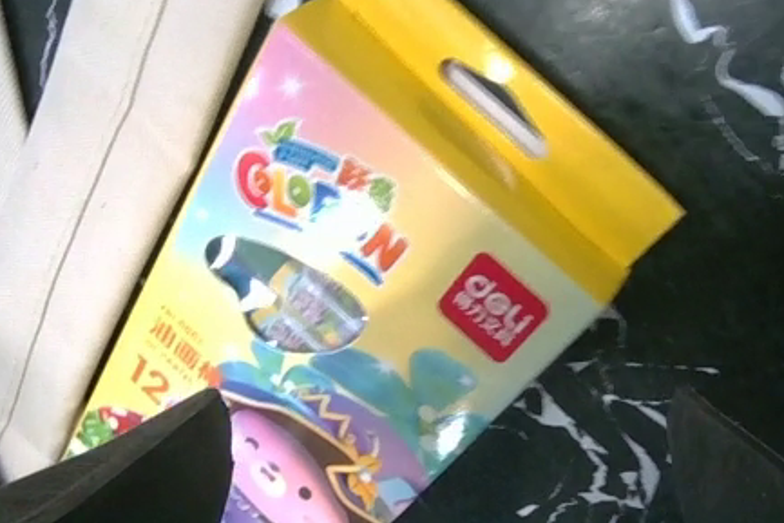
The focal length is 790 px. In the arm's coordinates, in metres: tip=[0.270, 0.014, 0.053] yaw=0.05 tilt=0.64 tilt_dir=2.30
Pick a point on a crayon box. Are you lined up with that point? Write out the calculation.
Crayon box: at (382, 277)
Going straight down, the gripper lands at: (467, 350)
Gap right in the picture ≈ -0.020 m
Gap up in the picture ≈ 0.014 m
Picture right, in the arm's axes = (cos(yaw), sin(yaw)) = (cos(0.05), sin(0.05)) = (0.999, 0.050)
Picture up, in the arm's axes = (-sin(yaw), cos(yaw)) = (-0.050, 0.999)
Move = gap right · picture right + gap up · picture up = -0.020 · (0.999, 0.050) + 0.014 · (-0.050, 0.999) = (-0.021, 0.013) m
Target = tip + move = (0.270, 0.014) + (-0.021, 0.013) = (0.249, 0.027) m
Distance to move = √((-0.021)² + 0.013²) = 0.025 m
Lined up (within 0.02 m)? 0.025 ≥ 0.02, so no
